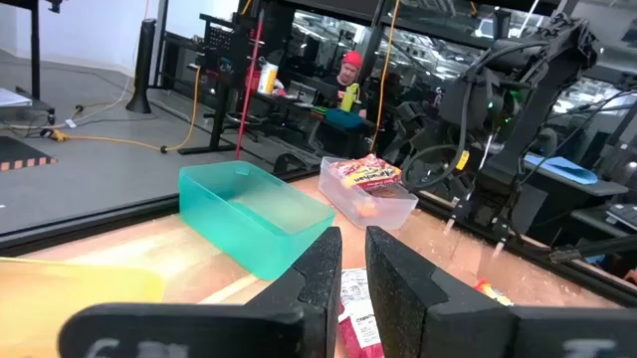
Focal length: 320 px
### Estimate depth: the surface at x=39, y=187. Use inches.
65.3 inches

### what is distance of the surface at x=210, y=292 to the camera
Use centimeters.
32.0 centimeters

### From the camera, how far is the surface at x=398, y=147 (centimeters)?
56.2 centimeters

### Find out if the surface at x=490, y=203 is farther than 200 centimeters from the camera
No

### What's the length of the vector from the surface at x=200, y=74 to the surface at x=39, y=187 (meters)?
1.244 meters

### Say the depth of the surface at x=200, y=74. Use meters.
2.388 meters

